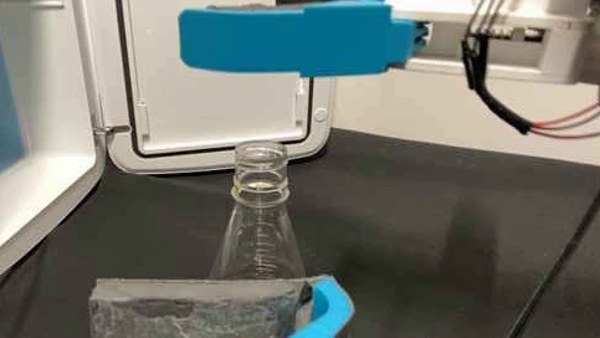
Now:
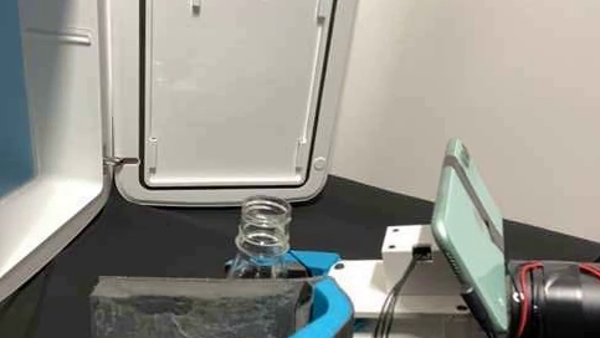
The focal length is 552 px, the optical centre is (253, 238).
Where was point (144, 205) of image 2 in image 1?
[141, 174]
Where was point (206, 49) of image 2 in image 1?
[187, 1]
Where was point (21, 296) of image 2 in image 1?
[15, 275]
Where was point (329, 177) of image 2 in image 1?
[332, 129]
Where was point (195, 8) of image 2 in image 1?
out of view
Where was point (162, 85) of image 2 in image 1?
[144, 45]
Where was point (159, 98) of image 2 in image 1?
[143, 60]
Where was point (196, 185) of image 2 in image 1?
[193, 150]
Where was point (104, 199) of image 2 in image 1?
[100, 170]
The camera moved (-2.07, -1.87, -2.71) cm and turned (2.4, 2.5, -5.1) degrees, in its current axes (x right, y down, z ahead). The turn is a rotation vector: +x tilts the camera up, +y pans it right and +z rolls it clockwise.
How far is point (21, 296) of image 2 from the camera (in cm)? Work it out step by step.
Same point in image 1: (15, 275)
Lens distortion: small
Without the rotation = (15, 275) rotated by (-2.4, -2.5, 5.1) degrees = (-18, 276)
Shift in x = -18 − 21 = -39 px
Pixels from centre = -18 − 253 = -271 px
Depth = (focal length × move right − pixels from centre × move ahead) / shift = (552 × (-2.07) − (-271) × (-2.71)) / (-39) = (-1142.64 − 734.41) / (-39) = -1877.05 / (-39) = 48.1 cm
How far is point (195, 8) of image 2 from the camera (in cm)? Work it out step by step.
Same point in image 1: out of view, so can't triangulate
Depth by eye ≈ 58.3 cm
